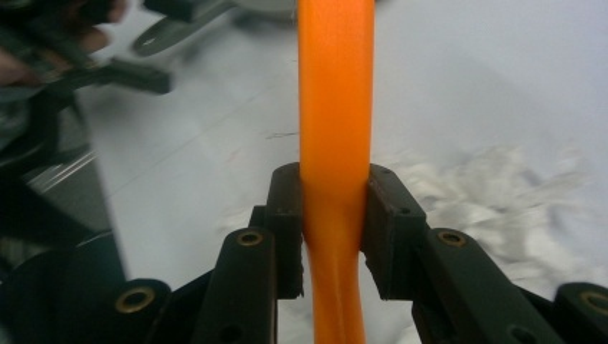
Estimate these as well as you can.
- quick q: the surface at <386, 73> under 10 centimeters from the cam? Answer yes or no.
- No.
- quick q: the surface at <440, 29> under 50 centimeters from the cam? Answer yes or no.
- Yes.
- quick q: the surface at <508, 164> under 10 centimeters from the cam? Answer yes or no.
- No.
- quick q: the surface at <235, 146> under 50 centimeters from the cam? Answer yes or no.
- Yes.
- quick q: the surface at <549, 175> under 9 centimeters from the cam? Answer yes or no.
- No.
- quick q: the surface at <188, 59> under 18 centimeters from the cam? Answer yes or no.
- No.
